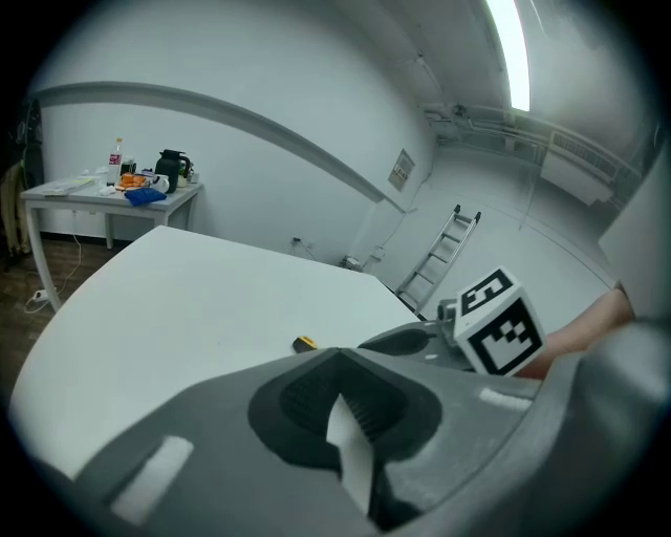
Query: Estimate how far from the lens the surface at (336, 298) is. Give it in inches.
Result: Roughly 16.1 in from the viewpoint.
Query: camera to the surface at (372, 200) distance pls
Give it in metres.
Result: It's roughly 2.127 m from the lens.
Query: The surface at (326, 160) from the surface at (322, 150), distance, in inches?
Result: My estimate is 5.4 in.
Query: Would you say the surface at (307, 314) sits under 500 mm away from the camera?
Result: yes
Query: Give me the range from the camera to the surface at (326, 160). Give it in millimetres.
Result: It's roughly 1523 mm from the lens.
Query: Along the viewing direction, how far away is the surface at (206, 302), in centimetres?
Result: 21.0 cm or so.
